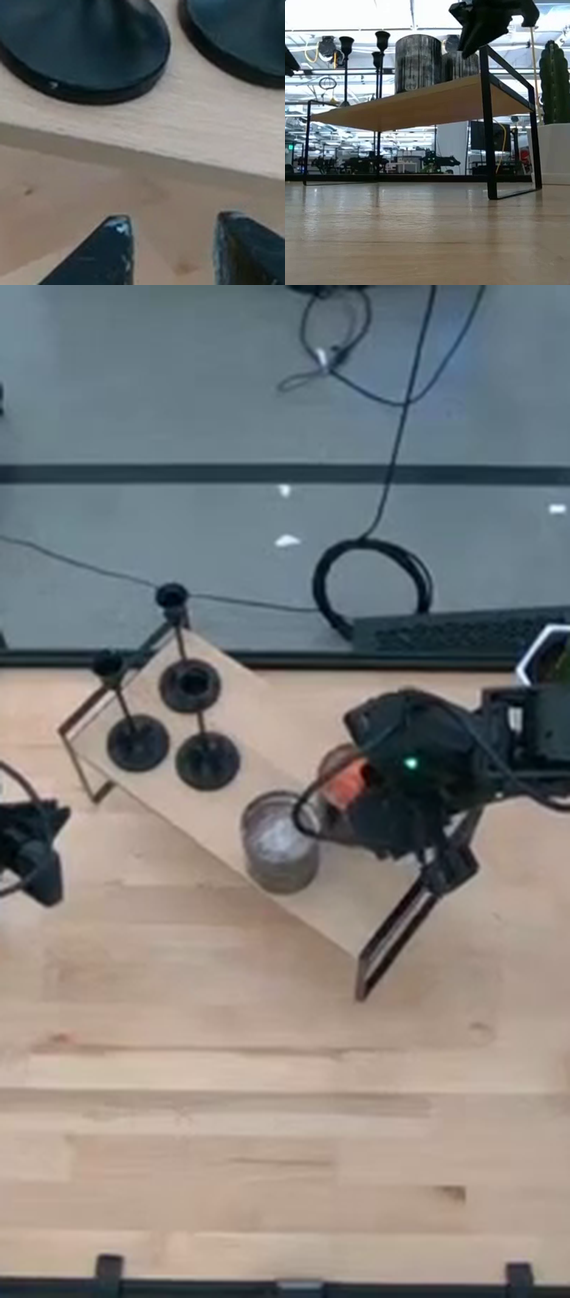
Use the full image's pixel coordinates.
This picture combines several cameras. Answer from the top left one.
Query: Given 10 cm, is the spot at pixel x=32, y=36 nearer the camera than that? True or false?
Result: False
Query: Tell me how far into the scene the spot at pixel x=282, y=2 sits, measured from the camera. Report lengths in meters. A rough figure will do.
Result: 0.24 m
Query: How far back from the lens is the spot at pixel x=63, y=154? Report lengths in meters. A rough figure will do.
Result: 0.20 m
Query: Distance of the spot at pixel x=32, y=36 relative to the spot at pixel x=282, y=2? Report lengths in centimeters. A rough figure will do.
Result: 10 cm
